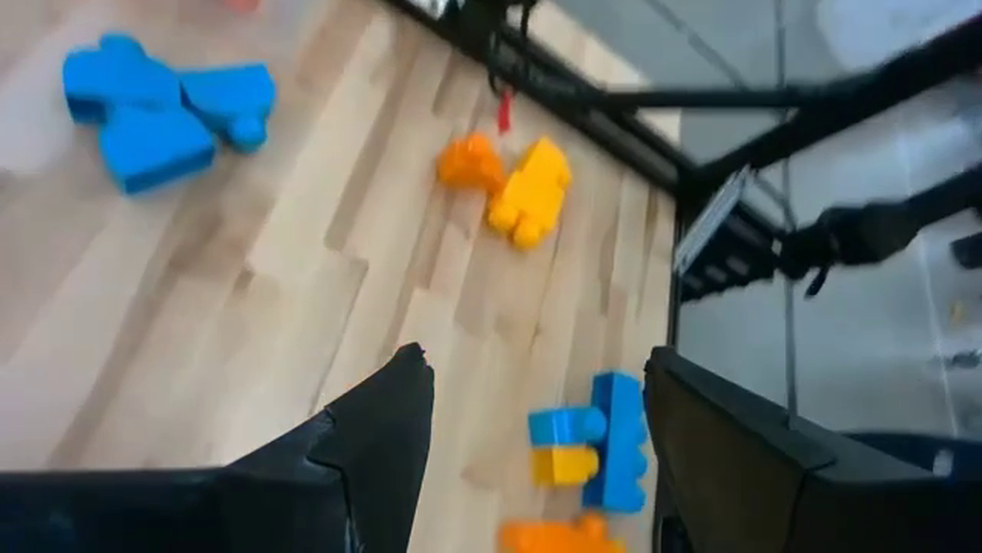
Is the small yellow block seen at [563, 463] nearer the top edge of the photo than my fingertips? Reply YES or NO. NO.
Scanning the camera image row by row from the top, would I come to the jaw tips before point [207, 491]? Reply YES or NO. YES.
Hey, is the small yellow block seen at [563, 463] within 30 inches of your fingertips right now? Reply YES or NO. YES.
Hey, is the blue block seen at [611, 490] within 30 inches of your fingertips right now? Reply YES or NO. YES.
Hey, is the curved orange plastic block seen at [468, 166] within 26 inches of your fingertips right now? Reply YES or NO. YES.
